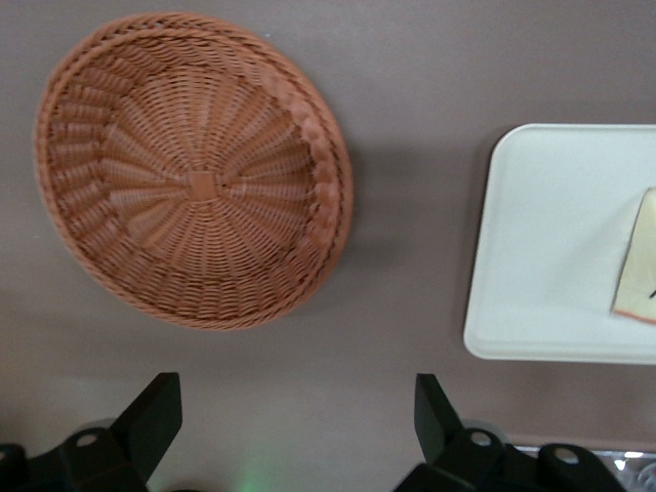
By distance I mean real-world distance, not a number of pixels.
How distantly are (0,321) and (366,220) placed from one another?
47.9 cm

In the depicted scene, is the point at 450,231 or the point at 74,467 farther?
the point at 450,231

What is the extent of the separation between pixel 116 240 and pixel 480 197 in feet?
1.256

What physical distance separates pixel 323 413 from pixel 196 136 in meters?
0.379

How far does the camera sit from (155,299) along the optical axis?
421mm

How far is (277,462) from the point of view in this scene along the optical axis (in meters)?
0.574

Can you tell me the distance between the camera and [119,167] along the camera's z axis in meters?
0.400

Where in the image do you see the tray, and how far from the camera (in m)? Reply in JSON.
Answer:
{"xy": [543, 236], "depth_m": 0.414}

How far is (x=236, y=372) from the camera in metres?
0.512

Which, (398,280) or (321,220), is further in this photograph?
(398,280)

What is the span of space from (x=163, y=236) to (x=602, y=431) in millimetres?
596

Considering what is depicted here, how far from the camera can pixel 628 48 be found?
345 millimetres

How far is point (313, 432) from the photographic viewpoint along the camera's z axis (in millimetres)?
545

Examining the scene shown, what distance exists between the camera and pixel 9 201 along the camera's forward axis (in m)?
0.436

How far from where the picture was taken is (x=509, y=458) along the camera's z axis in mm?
101

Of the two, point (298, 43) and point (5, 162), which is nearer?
point (298, 43)

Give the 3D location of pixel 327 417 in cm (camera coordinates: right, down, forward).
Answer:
(-0.4, 22.4, 53.3)

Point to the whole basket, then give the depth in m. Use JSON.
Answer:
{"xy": [196, 169], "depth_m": 0.391}

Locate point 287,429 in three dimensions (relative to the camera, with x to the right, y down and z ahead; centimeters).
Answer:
(-6.0, 24.7, 54.7)
